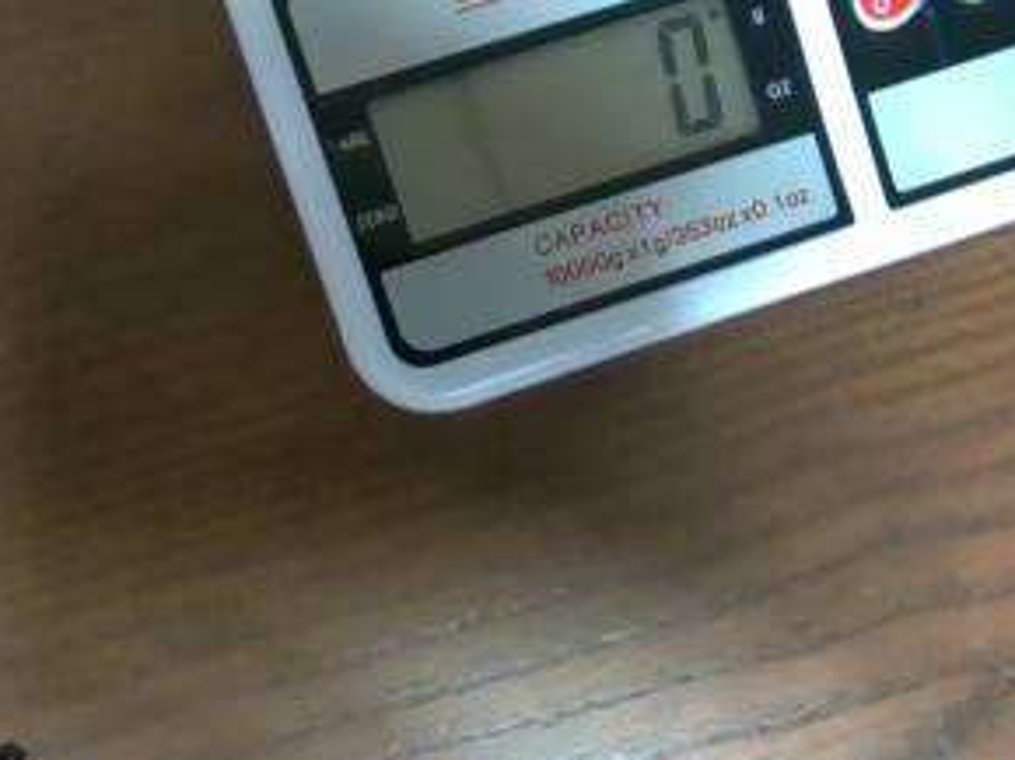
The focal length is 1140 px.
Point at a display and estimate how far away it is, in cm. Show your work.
Location: (621, 99)
Edge pixels: (389, 174), (745, 59)
Apparent span = √((745 − 389)² + (174 − 59)²) = 374 px
Actual span ≈ 5.2 cm
Distance from the camera = focal length × actual span / apparent span = 1140 × 5.2 / 374 = 15.9 cm
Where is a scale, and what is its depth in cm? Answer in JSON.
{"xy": [691, 50], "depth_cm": 15.7}
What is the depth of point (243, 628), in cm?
16.5
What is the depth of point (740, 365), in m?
0.17
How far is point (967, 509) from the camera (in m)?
0.18
